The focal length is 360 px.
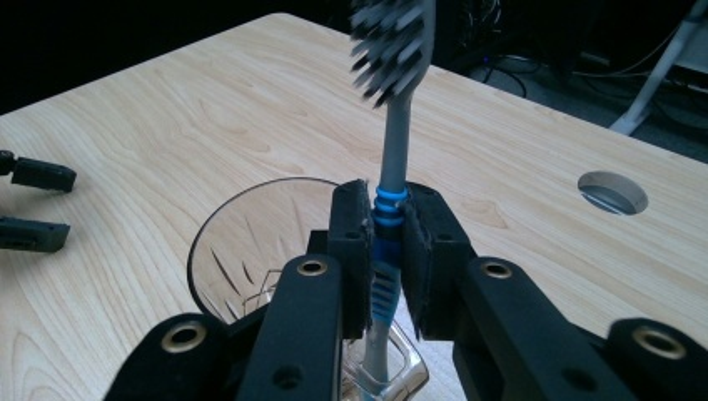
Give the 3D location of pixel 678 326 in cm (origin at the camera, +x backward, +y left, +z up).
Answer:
(-21.5, -19.4, -7.5)

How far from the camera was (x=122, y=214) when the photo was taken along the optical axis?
300mm

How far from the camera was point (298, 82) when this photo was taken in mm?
435

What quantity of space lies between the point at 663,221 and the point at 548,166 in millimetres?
90

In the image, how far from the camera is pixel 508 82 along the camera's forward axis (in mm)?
1678

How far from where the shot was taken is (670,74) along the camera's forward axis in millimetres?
1577

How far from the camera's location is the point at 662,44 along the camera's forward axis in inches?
57.61

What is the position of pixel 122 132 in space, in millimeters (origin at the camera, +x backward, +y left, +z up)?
(-382, 244, 71)

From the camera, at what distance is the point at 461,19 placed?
5.106 feet

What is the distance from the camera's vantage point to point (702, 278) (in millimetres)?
237

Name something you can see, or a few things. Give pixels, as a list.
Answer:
- toothbrush [393,101]

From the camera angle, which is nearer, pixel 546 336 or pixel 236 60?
pixel 546 336

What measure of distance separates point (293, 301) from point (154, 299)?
22.5 centimetres

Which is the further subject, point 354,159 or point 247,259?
point 354,159

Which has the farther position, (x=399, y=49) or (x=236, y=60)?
(x=236, y=60)

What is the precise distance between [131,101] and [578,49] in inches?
61.66

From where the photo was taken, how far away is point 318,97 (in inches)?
16.13

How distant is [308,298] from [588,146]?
35.7 centimetres
